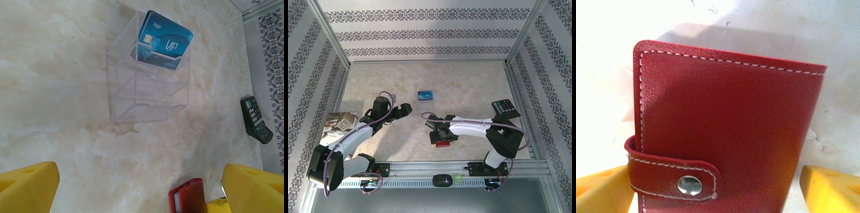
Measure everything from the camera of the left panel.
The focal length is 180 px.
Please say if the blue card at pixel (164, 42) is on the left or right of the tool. Right.
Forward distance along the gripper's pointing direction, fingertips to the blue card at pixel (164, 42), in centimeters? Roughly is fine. 17 centimeters.
